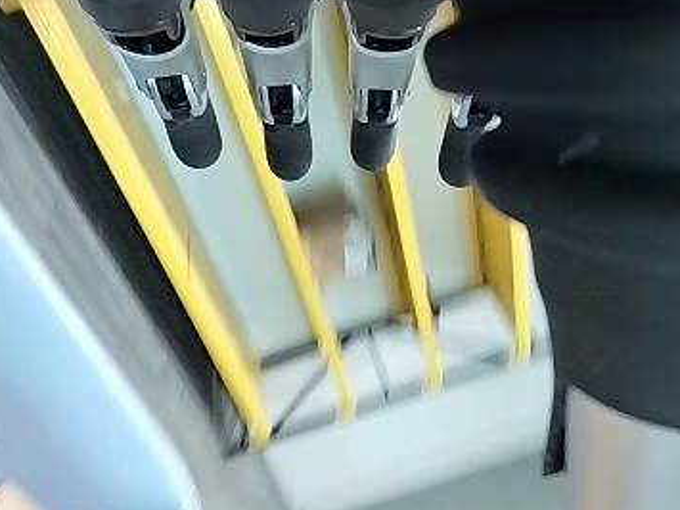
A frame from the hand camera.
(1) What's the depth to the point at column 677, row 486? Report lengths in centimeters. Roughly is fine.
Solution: 9 centimeters
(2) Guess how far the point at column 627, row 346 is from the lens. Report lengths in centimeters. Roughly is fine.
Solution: 8 centimeters
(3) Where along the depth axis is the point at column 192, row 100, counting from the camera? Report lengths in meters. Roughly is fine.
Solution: 0.17 meters
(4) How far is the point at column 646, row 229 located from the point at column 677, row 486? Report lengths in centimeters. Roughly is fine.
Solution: 5 centimeters
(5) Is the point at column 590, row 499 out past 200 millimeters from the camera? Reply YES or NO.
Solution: NO
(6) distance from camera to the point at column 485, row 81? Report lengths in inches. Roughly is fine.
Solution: 3 inches
